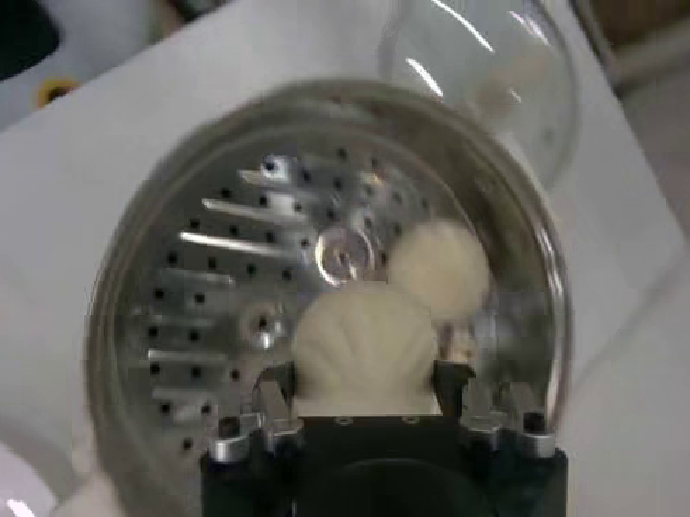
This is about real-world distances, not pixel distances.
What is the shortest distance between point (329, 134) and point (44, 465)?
1.179 feet

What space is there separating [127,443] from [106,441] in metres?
0.03

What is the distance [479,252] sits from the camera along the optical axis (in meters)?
0.34

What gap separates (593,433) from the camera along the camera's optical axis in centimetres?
55.2

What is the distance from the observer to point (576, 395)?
606 mm

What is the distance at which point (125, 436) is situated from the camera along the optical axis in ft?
0.84

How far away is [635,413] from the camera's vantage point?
1.775 feet

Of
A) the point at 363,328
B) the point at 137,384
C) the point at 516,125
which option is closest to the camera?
the point at 363,328

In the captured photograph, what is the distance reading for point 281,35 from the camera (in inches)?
18.80

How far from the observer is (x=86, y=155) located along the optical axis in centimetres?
40.6

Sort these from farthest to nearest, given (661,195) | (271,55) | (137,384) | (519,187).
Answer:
(661,195), (271,55), (519,187), (137,384)

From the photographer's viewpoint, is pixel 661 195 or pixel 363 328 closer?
pixel 363 328

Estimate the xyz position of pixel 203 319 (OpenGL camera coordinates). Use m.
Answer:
(-0.090, -0.039, -0.292)

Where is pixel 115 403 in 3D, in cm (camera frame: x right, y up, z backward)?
(-12.7, -8.1, -25.4)

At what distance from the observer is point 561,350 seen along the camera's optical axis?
0.32 m

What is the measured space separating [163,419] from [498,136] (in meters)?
0.48

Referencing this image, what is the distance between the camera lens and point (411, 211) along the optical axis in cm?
35.3

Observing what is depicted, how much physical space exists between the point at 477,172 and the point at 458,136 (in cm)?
3.6

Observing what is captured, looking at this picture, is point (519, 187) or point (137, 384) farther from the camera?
point (519, 187)

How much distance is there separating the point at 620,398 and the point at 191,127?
58.7 cm

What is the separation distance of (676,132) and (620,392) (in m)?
0.77

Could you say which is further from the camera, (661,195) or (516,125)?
(661,195)

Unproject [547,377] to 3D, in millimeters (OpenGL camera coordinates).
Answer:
(144, -84, -326)
